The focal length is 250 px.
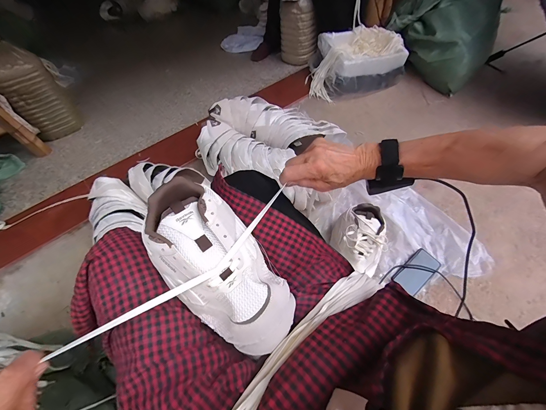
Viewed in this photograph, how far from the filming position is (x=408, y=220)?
0.839 m

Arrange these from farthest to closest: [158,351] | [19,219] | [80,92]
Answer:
[80,92], [19,219], [158,351]

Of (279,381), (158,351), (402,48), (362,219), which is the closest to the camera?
(279,381)

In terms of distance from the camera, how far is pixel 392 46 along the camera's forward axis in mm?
1173

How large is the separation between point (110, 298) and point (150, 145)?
886 mm

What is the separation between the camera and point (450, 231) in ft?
2.702

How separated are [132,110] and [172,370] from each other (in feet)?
4.252

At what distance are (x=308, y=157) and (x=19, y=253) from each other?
0.961 m

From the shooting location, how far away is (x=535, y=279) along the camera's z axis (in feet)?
2.498

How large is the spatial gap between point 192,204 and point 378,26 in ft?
4.415

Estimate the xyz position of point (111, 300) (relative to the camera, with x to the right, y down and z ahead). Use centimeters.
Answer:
(-20.2, 11.9, 31.9)

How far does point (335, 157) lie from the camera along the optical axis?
36.3 cm

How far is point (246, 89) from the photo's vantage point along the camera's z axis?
1280mm

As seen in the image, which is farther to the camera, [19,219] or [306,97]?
[306,97]

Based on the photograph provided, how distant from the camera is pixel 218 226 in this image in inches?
13.21

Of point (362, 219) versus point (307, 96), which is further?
point (307, 96)

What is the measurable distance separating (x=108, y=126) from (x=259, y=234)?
46.01 inches

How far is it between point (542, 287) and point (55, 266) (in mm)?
1458

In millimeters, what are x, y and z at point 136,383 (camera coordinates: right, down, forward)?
(-161, 210, 300)

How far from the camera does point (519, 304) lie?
72.3 cm

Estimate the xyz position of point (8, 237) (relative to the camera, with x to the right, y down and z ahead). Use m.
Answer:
(-0.851, 0.104, 0.821)

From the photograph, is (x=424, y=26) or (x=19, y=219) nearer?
(x=19, y=219)

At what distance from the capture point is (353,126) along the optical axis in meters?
1.140
